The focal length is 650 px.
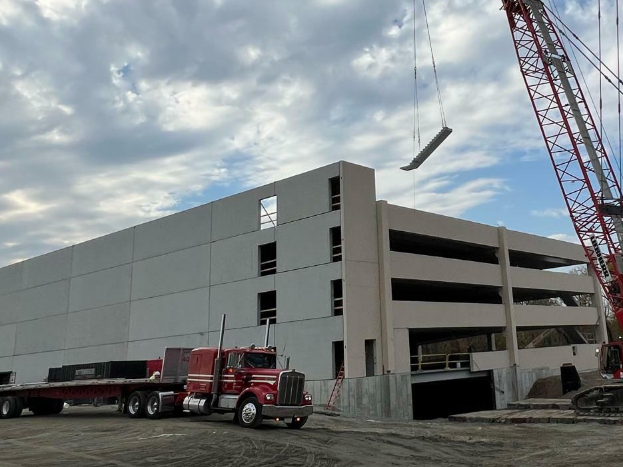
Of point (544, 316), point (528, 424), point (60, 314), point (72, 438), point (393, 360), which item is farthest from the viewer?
point (60, 314)

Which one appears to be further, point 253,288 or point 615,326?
point 615,326

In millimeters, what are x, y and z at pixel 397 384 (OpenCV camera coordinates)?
(4994, 8380, 36333)

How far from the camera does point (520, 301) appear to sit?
5690cm

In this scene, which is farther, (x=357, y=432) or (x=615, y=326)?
(x=615, y=326)

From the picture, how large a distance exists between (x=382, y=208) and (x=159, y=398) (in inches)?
647

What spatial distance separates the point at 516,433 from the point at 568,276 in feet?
104

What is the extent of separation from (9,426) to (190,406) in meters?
7.55

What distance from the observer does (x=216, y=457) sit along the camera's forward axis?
18132 millimetres

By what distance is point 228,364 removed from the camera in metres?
25.7

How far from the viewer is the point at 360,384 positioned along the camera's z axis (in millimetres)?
35643

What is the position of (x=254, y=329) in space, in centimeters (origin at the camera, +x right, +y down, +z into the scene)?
(-301, 571, 4105)

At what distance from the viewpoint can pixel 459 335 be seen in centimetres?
5142

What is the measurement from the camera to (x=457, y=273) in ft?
135

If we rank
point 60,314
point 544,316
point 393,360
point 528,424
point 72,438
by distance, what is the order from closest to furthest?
point 72,438, point 528,424, point 393,360, point 544,316, point 60,314

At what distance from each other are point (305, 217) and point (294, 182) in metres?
2.39

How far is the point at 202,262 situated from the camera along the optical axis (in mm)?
45043

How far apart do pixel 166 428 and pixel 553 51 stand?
26.0 m

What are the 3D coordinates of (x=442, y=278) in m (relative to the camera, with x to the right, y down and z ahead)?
(8.44, 2.89, 40.30)

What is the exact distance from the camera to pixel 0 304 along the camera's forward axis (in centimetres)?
6723

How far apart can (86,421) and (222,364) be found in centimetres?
649

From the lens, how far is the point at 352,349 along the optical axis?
35.8 meters

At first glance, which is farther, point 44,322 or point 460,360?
point 44,322
